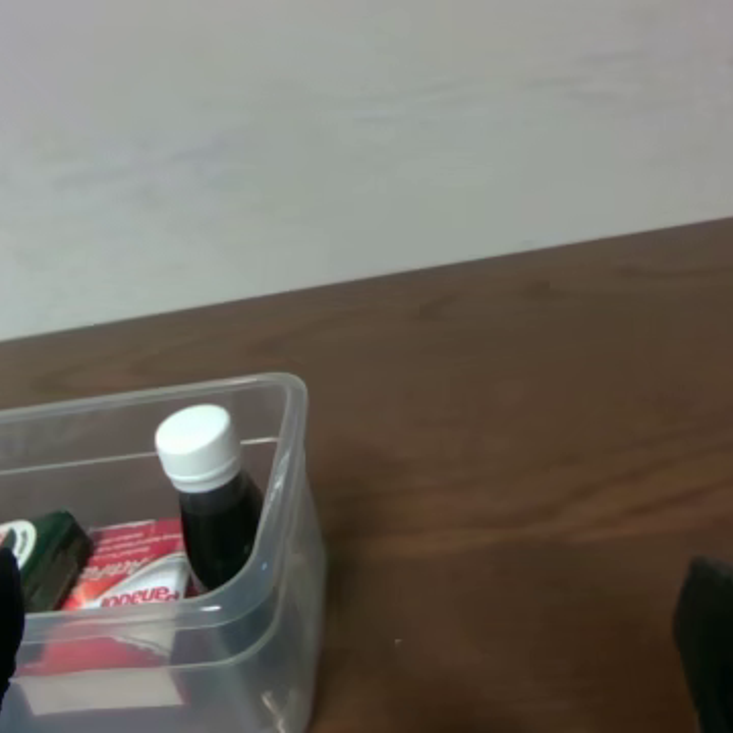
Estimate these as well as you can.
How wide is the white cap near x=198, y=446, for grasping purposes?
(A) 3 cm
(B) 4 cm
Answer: A
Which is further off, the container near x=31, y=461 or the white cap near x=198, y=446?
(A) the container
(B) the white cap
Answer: A
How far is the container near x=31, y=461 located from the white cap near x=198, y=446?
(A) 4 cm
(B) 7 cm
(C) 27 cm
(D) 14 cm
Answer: D
